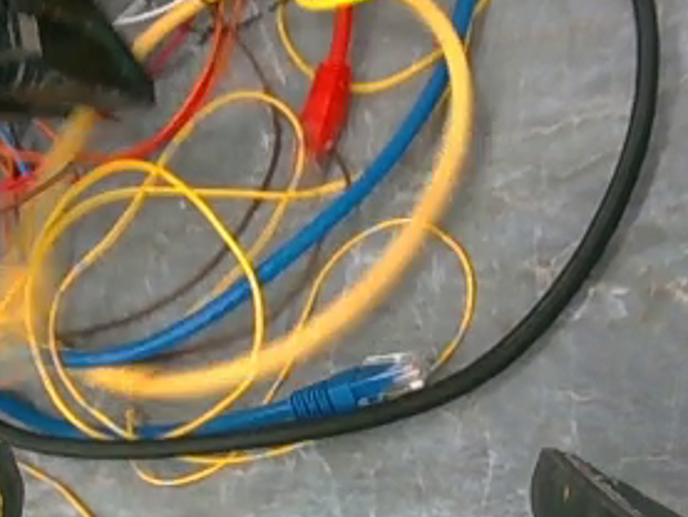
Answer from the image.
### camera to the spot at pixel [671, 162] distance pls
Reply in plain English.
The spot at pixel [671, 162] is at a depth of 0.288 meters.

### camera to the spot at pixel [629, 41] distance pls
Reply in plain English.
The spot at pixel [629, 41] is at a depth of 0.310 meters.

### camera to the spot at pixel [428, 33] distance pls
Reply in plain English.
The spot at pixel [428, 33] is at a depth of 0.337 meters.

